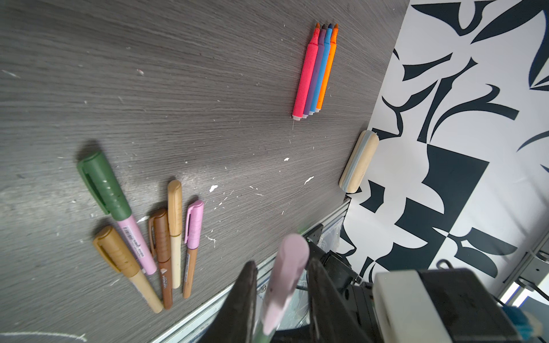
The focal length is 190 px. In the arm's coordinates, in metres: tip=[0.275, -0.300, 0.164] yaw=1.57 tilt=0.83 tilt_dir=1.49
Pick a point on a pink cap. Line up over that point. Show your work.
Pink cap: pixel (289, 267)
Where the gripper would land: (160, 163)
Offset right in the image ≈ -0.005 m, ignoring height (the point only appears right of the landing spot because of the viewpoint)
Offset up in the image ≈ 0.021 m, ignoring height (the point only appears below the landing spot because of the viewpoint)
Image right, in the arm's axes = (cos(yaw), sin(yaw)) = (cos(1.57), sin(1.57)) = (0.001, 1.000)
Image up, in the arm's axes = (-sin(yaw), cos(yaw)) = (-1.000, 0.001)
Move = offset right · image right + offset up · image up = -0.005 · (0.001, 1.000) + 0.021 · (-1.000, 0.001) = (-0.021, -0.005) m
New position = tip + move = (0.275, -0.300) + (-0.021, -0.005) = (0.254, -0.305) m
Length of the move = √((-0.021)² + (-0.005)²) = 0.022 m
Lined up before moving (within 0.02 m)? 0.022 ≥ 0.02, so no
